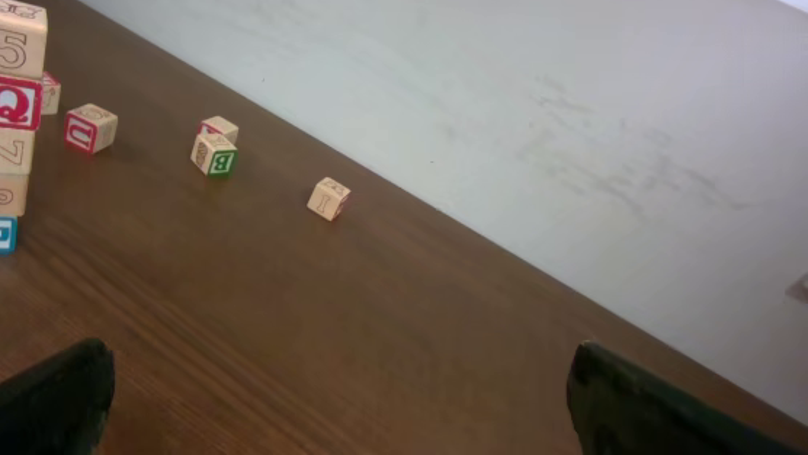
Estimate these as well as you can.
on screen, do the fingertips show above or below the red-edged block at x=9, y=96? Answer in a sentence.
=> In the image, the fingertips are below the red-edged block at x=9, y=96.
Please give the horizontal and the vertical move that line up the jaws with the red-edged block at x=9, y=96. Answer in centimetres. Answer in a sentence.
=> Correction is 17.4 cm to the left and 1.5 cm up.
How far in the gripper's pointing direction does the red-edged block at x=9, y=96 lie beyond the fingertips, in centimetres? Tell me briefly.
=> Close to 17.0 cm.
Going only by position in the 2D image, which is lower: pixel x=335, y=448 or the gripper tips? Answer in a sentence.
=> Pixel x=335, y=448 is lower in the 2D image.
